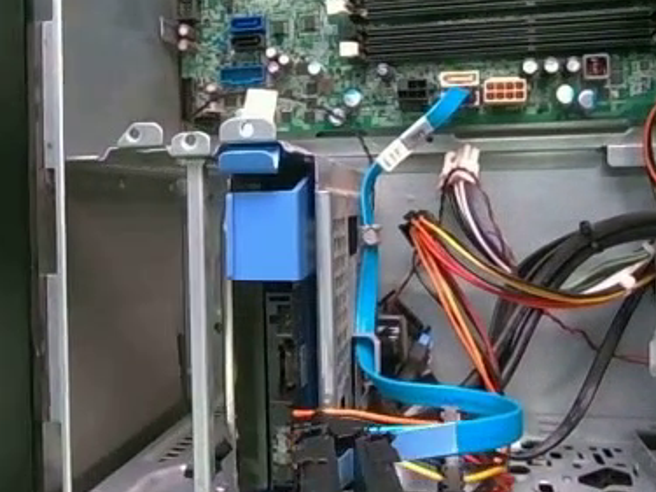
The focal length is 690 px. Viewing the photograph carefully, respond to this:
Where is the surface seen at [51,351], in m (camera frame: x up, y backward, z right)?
(-0.032, -0.209, -0.085)

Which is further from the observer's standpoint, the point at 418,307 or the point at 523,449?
the point at 418,307

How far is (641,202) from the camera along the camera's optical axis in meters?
0.33

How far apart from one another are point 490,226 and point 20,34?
0.22 m

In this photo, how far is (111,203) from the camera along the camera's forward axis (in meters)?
0.28

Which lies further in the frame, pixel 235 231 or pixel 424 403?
pixel 424 403

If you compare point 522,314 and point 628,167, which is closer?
point 522,314

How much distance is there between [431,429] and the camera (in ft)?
0.59

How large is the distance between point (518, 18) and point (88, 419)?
0.830ft

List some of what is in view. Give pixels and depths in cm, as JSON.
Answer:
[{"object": "disk", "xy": [270, 337], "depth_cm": 21.2}]

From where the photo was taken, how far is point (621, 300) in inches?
13.23

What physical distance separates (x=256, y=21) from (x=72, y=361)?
18.7cm

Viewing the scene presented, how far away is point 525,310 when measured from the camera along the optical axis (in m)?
0.29

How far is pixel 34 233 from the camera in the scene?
8.01 inches

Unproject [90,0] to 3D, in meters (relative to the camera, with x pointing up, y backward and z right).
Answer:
(0.099, -0.270, -0.097)

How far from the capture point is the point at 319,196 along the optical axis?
0.21 meters

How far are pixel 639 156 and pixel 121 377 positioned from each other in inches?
9.87

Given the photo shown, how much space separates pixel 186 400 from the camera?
36.4cm
